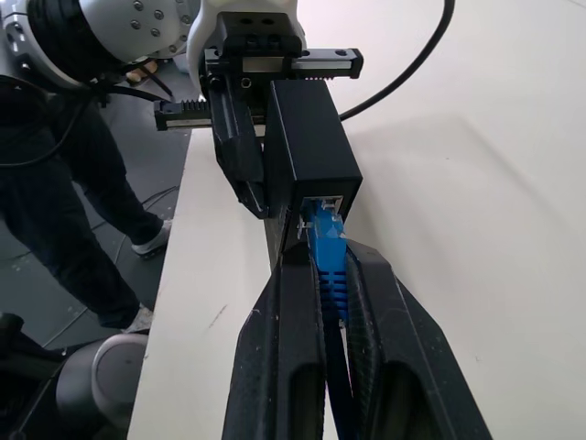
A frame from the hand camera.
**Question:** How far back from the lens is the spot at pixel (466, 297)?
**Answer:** Around 17.6 cm

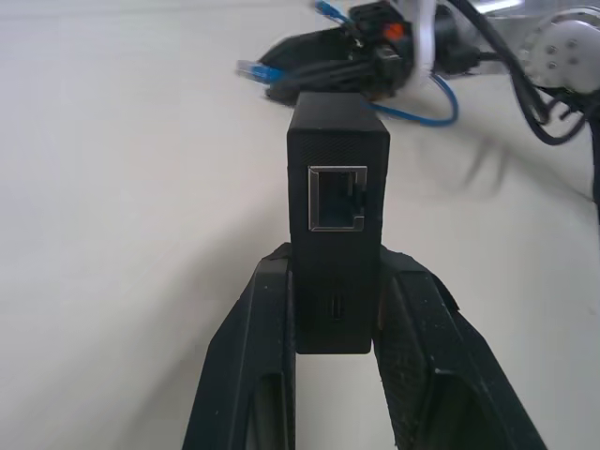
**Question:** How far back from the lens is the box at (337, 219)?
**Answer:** Around 7.8 cm

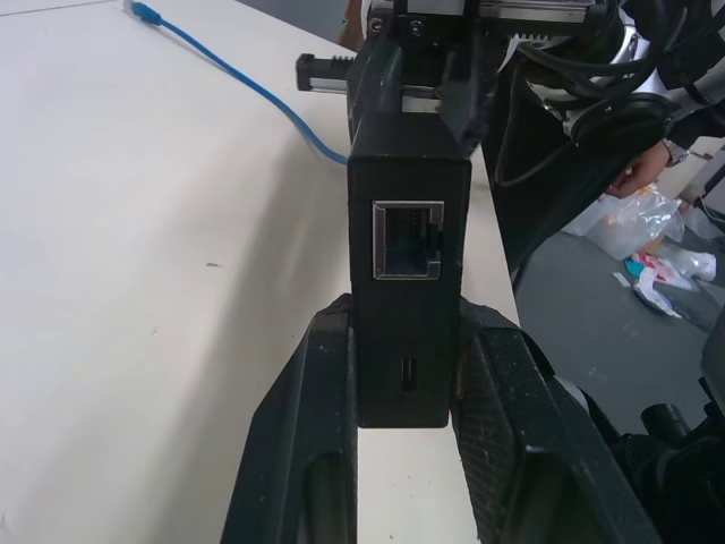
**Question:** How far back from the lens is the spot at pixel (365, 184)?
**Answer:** Around 7.6 cm

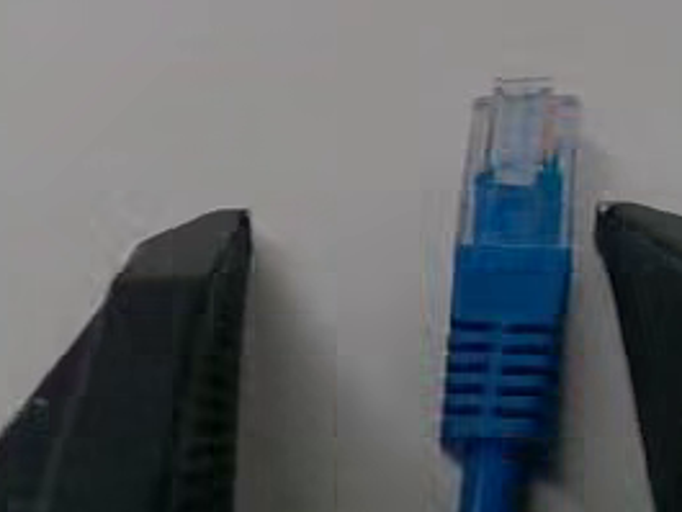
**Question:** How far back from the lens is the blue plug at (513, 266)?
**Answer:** Around 9.8 cm

